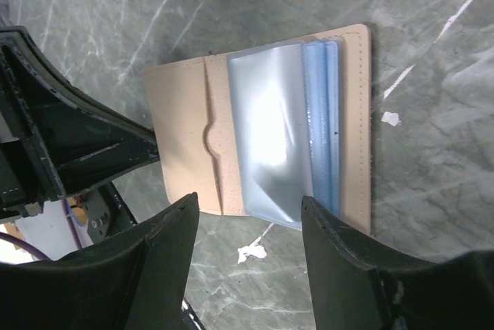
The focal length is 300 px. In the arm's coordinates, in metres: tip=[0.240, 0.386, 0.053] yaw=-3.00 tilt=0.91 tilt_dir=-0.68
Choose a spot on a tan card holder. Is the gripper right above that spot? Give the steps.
Tan card holder: at (186, 84)
Where the gripper would land: (276, 189)
Gap right in the image ≈ -0.072 m
Gap up in the image ≈ 0.057 m
Image right, in the arm's axes = (cos(yaw), sin(yaw)) = (cos(-3.00), sin(-3.00)) = (-0.990, -0.141)
Image up, in the arm's axes = (-sin(yaw), cos(yaw)) = (0.141, -0.990)
Move = gap right × image right + gap up × image up = -0.072 × (-0.990, -0.141) + 0.057 × (0.141, -0.990) = (0.079, -0.046) m
New position = tip + move = (0.240, 0.386) + (0.079, -0.046) = (0.319, 0.340) m
Distance to move = √(0.079² + (-0.046)²) = 0.091 m
Lined up (within 0.02 m)? 0.091 ≥ 0.02, so no
